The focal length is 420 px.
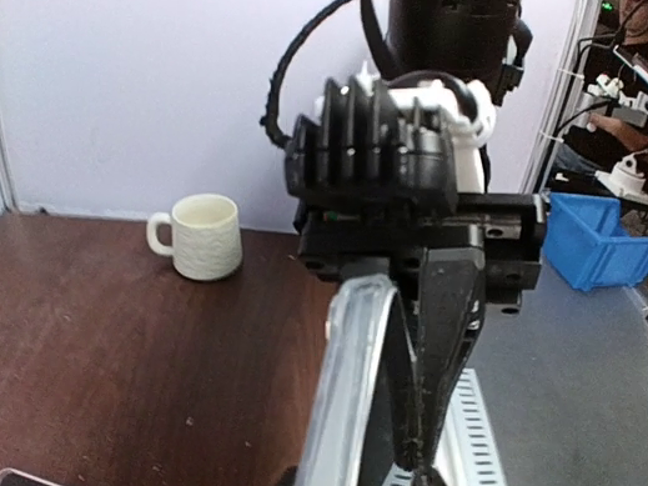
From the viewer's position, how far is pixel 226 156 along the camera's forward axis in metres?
0.682

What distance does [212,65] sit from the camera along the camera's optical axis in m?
0.604

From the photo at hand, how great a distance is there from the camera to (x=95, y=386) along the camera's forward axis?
0.394m

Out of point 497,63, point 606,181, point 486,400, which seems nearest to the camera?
point 497,63

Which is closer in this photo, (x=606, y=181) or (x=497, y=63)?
(x=497, y=63)

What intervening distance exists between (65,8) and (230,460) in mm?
718

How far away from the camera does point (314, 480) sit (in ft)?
0.230

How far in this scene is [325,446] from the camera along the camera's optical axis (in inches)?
2.95

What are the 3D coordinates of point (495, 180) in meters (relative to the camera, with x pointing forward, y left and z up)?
(0.677, -0.292, 0.110)

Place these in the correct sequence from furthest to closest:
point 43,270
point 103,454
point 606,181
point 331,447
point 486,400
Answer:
1. point 606,181
2. point 43,270
3. point 486,400
4. point 103,454
5. point 331,447

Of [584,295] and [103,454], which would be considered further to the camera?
[584,295]

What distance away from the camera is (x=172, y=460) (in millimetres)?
339

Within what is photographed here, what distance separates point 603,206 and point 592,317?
0.266 meters

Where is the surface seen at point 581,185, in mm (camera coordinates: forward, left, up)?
(1026, -720, 173)

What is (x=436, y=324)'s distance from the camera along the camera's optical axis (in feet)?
0.455

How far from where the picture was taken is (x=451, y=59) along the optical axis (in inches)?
6.16

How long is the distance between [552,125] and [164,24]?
644 millimetres

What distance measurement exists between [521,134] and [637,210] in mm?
787

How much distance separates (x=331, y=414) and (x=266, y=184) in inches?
25.31

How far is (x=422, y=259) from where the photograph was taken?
0.476 ft

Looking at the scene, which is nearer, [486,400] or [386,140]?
[386,140]

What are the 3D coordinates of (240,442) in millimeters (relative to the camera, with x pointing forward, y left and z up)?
(366, 83, -189)

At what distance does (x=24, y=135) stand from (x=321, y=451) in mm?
871
